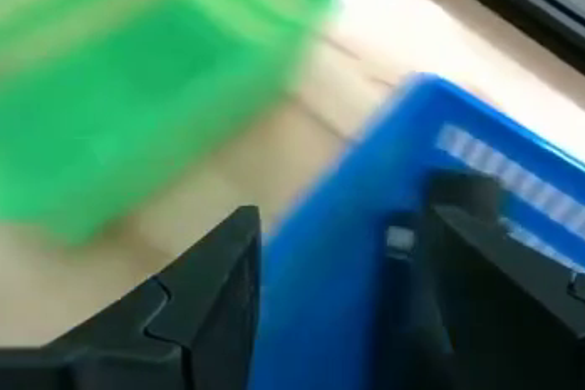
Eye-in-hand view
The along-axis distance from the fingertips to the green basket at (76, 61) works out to 16.5cm.
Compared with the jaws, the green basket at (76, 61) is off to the left.
